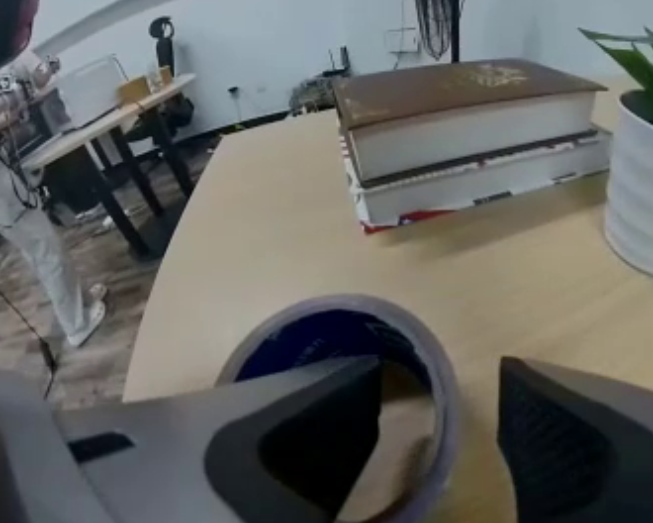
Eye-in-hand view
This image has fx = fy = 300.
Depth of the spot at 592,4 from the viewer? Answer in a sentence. The camera's distance to the spot at 592,4 comes out to 51.5cm.
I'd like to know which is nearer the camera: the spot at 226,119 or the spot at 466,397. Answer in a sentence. Comparing how far the spot at 226,119 and the spot at 466,397 are from the camera, the nearer is the spot at 466,397.
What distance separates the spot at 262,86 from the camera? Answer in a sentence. From where the picture was taken, the spot at 262,86 is about 247.1cm away.
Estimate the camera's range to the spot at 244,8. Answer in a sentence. The spot at 244,8 is at a depth of 201.6cm.
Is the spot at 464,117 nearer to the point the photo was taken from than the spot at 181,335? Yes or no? yes
